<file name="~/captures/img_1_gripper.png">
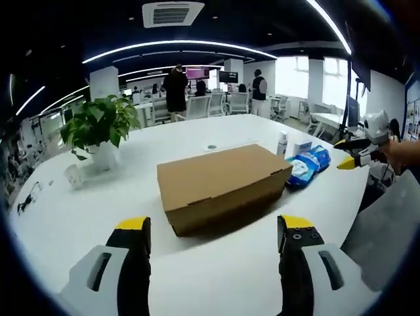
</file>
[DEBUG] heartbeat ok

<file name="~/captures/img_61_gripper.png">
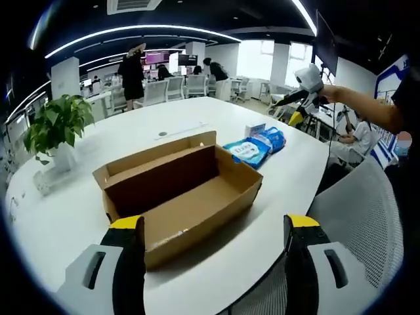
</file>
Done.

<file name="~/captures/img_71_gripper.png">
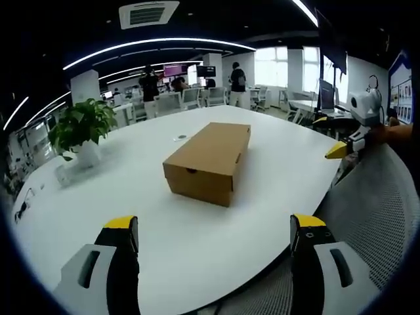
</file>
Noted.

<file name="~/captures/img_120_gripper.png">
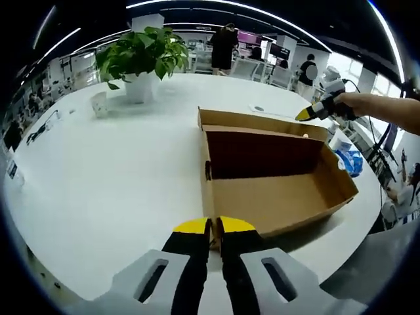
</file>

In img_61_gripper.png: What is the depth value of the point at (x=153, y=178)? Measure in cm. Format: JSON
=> {"answer_cm": 27.1}
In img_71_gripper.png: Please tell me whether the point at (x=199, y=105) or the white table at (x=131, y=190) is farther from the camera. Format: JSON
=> {"answer": "point at (x=199, y=105)"}
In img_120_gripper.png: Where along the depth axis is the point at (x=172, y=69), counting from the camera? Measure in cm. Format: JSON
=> {"answer_cm": 39.4}
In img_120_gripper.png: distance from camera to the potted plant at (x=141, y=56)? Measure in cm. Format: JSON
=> {"answer_cm": 29.4}
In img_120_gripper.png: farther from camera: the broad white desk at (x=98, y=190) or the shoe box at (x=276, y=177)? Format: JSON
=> {"answer": "shoe box"}
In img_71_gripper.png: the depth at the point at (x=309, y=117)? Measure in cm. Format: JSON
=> {"answer_cm": 212.8}
